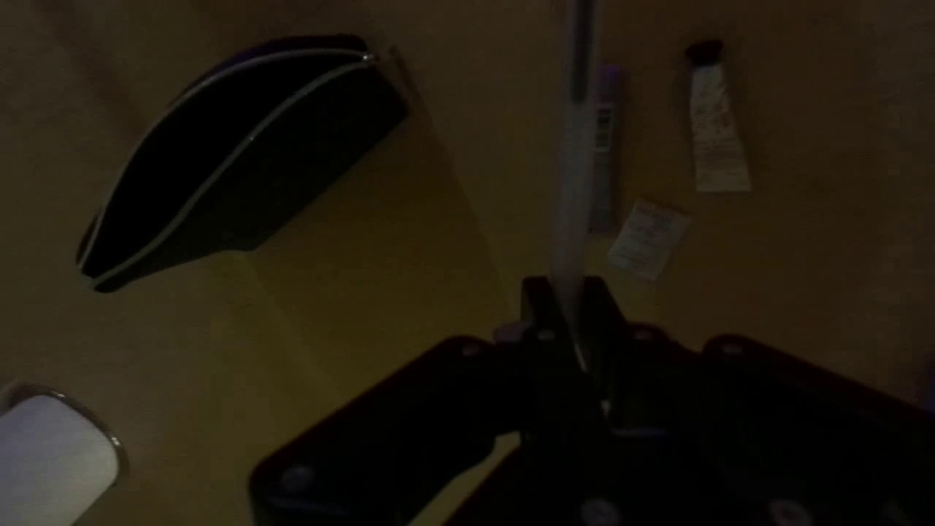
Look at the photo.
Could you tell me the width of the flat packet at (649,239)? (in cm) That'd be about 3.3cm.
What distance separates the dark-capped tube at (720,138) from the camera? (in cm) The camera is 28.3cm from the dark-capped tube at (720,138).
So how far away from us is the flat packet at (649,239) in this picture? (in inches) The depth is 12.5in.
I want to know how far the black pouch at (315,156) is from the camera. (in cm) 28.4cm from the camera.
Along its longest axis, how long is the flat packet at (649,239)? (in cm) It's 4.8cm long.
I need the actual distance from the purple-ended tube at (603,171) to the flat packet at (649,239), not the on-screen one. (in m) 0.053m
